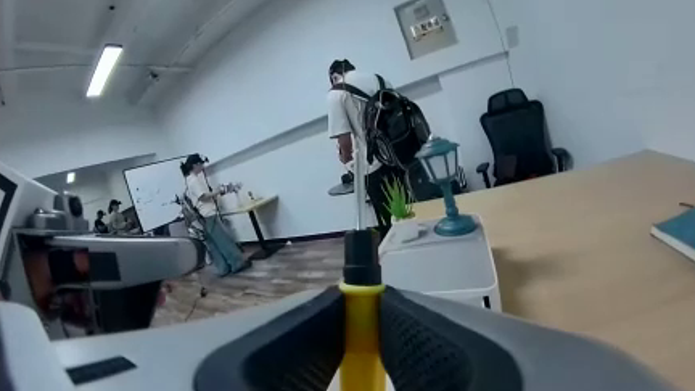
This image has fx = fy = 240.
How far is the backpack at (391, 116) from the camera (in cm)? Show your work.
Real size: about 30.1 cm
Edge pixels: (364, 129), (416, 105)
Apparent size = sqrt((416 - 364)^2 + (129 - 105)^2) = 57 px
Depth = focal length * real size / apparent size = 240 * 30.1 / 57 = 126.7 cm
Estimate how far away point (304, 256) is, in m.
2.662
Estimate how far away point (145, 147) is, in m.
3.675
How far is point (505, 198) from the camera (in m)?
0.705
